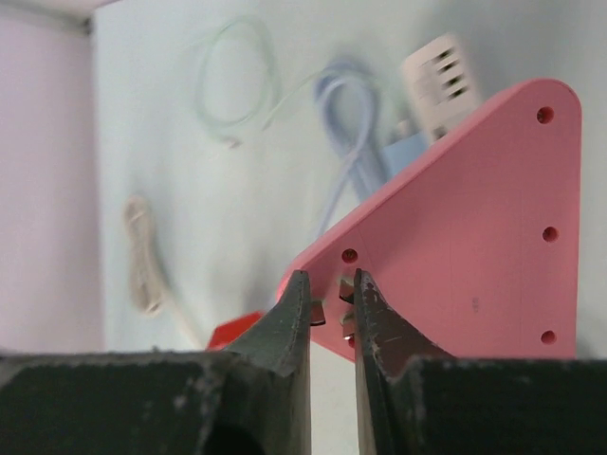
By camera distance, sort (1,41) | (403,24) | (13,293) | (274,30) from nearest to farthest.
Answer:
1. (403,24)
2. (274,30)
3. (1,41)
4. (13,293)

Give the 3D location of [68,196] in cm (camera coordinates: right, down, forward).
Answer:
(-42.6, -5.6, 77.7)

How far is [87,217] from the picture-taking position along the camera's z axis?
0.807 m

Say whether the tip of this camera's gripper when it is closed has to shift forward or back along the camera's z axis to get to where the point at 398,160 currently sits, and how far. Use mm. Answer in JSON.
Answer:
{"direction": "forward", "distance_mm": 196}

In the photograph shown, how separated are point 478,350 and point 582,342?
188 millimetres

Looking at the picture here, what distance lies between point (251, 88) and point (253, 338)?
1.449ft

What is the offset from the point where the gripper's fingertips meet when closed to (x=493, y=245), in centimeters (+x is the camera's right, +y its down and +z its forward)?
(5.9, -1.1, -0.2)

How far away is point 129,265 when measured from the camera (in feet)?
2.293

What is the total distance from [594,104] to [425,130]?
11.8 cm

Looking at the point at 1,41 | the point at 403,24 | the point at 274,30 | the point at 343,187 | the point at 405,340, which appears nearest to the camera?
the point at 405,340

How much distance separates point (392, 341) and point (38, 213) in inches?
32.29

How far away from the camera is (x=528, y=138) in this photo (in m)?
0.136

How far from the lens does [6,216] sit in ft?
2.327

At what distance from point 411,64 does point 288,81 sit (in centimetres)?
15.9

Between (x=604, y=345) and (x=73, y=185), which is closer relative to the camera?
(x=604, y=345)

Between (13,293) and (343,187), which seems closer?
(343,187)

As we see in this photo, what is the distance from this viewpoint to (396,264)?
15.0cm

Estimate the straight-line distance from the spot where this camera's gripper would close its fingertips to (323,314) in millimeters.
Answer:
16

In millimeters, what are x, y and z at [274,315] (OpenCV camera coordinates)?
(-7, 21, 99)

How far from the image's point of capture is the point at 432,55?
0.311m

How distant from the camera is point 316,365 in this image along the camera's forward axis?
1.514 ft

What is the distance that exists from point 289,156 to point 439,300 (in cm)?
32.6

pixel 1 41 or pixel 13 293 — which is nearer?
pixel 1 41

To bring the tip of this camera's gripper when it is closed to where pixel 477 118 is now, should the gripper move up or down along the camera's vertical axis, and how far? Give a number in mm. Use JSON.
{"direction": "up", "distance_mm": 57}

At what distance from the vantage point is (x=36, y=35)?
704mm

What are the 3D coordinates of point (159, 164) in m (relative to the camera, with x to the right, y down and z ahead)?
(-0.211, -0.093, 0.622)

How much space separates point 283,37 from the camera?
1.457ft
